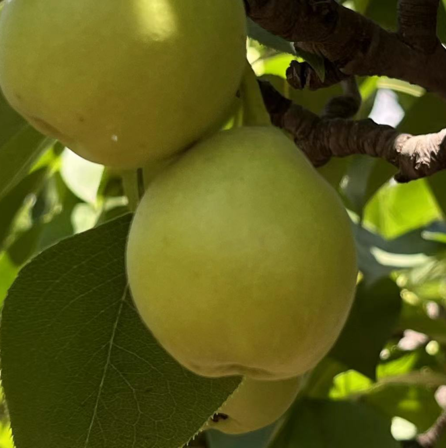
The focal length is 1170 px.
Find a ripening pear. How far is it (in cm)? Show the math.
Pixel: (242, 258)
Edge pixels: (222, 131), (262, 378)
Size in the image = √((262 - 222)² + (378 - 131)²) = 250 px
Physical size ≈ 6.4 cm
Depth = focal length · physical size / size in the image = 1170 · 6.4 / 250 = 30.0 cm
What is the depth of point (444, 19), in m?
0.436
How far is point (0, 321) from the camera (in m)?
0.354
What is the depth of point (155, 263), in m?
0.301
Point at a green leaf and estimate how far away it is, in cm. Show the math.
Pixel: (369, 326)
Edge pixels: (351, 368), (388, 278)
Size in the image = √((388 - 351)² + (368 - 278)²) = 97 px
Physical size ≈ 4.0 cm
Depth = focal length · physical size / size in the image = 1170 · 4.0 / 97 = 48.2 cm
